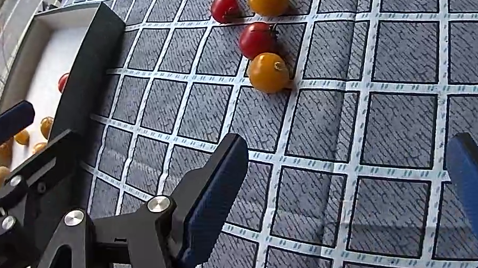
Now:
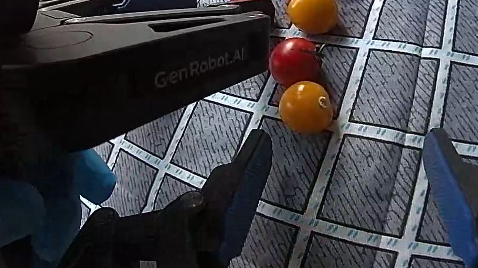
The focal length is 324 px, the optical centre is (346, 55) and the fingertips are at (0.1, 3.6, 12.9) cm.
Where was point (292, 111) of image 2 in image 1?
[258, 77]
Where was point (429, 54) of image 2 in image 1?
[361, 17]
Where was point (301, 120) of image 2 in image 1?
[265, 83]
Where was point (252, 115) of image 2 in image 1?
[233, 87]
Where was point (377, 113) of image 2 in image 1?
[323, 70]
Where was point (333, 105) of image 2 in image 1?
[289, 69]
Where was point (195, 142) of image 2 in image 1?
[194, 116]
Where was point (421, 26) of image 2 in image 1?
out of view
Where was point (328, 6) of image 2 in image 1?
out of view
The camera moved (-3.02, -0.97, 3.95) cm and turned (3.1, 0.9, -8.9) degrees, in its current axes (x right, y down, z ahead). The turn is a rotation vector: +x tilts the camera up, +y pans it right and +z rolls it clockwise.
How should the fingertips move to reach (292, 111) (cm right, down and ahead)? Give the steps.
Match in image 1: (258, 77)
Lens distortion: too large to triangulate
Estimated depth ≈ 12.4 cm
Right of the camera = (x - centre x) · depth / focal length = (292 - 346) · 12.4 / 324 = -2.1 cm
Down from the camera = (y - centre y) · depth / focal length = (111 - 55) · 12.4 / 324 = 2.1 cm
From the fingertips = (right, down, depth) - fingertips = (-2.1, 2.1, 12.4) - (0.1, 3.6, 12.9) = (-2.2, -1.5, -0.5) cm
Between the fingers? maybe
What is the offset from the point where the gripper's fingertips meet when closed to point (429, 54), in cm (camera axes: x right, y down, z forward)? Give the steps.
Match in image 1: (361, 17)
Lens distortion: small
Corrected for the turn = (361, 17) rotated by (-3.1, -0.9, 8.9) degrees = (360, 37)
Disparity in x = 360 - 429 = -69 px
Pixels from centre = 360 - 346 = 14 px
Depth = (focal length · move right - pixels from centre · move ahead) / disparity = (324 · (-3.02) - 14 · 3.95) / (-69) = (-978.48 - 55.3) / (-69) = -1033.78 / (-69) = 15.0 cm
Right of the camera = (x - centre x) · depth / focal length = (429 - 346) · 15.0 / 324 = 3.8 cm
Down from the camera = (y - centre y) · depth / focal length = (54 - 55) · 15.0 / 324 = 0.0 cm
From the fingertips = (right, down, depth) - fingertips = (3.8, 0.0, 15.0) - (0.1, 3.6, 12.9) = (3.7, -3.6, 2.1) cm
Between the fingers? no
